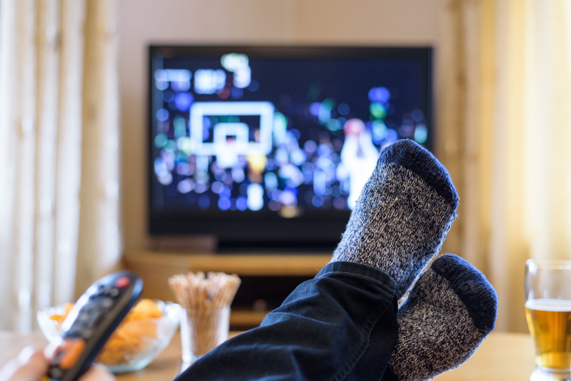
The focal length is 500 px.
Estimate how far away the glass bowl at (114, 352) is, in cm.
63.5
